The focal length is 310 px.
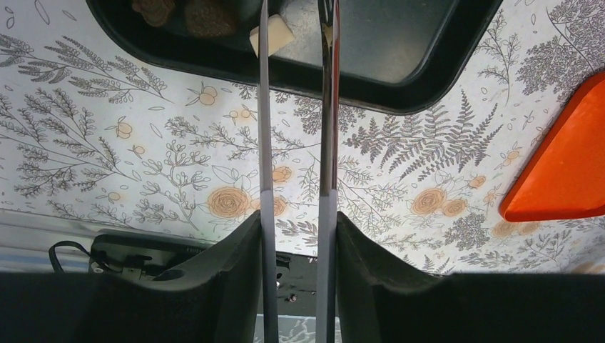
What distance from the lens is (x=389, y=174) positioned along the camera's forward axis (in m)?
0.306

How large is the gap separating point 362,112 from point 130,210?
224 millimetres

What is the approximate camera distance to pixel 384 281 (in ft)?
0.223

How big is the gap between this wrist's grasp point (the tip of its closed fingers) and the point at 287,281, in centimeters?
25.8

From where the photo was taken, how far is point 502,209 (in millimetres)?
370

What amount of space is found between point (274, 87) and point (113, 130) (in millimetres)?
128

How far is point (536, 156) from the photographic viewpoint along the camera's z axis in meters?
0.321

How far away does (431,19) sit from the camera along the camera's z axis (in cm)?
22.0

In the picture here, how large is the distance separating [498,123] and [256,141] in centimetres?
22.9

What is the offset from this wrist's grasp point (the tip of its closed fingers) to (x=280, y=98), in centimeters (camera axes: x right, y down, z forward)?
(-1.6, -7.8, 8.8)

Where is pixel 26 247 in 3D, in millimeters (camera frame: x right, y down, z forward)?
(-255, 66, 278)

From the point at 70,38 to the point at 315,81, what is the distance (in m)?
0.157

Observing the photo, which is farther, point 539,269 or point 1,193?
point 539,269

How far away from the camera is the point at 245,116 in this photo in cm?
24.0

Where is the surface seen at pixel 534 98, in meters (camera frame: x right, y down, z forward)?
(0.214, -0.070, 0.281)

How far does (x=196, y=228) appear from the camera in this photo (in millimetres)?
303

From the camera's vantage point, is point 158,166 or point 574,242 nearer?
point 158,166

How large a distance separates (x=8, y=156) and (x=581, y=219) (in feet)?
2.108

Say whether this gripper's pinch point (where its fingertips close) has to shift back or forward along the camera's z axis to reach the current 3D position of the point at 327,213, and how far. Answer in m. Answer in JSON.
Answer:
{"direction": "back", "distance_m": 0.030}

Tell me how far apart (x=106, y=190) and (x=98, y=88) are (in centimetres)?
9.2

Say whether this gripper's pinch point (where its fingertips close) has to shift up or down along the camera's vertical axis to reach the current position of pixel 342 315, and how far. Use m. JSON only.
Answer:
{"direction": "down", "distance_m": 0.031}

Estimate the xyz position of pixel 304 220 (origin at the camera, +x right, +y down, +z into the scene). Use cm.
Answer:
(0.1, 4.8, 32.4)

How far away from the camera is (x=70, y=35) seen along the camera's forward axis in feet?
0.612

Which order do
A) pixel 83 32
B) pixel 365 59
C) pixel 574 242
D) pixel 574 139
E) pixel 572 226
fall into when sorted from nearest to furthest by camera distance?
pixel 83 32 < pixel 365 59 < pixel 574 139 < pixel 572 226 < pixel 574 242

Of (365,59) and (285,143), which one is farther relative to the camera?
(285,143)

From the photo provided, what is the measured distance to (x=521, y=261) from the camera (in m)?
0.466

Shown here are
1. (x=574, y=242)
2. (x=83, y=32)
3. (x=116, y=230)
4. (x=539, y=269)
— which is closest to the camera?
(x=83, y=32)
